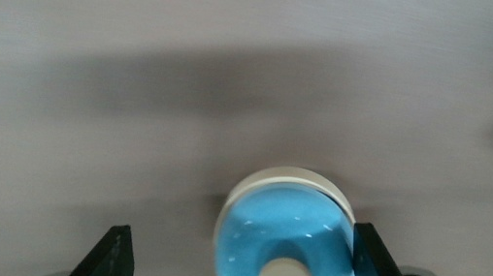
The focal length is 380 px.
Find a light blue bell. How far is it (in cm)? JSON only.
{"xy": [284, 261], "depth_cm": 13.3}
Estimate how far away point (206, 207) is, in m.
0.17
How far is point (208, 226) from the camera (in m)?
0.17
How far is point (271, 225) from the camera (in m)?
0.14
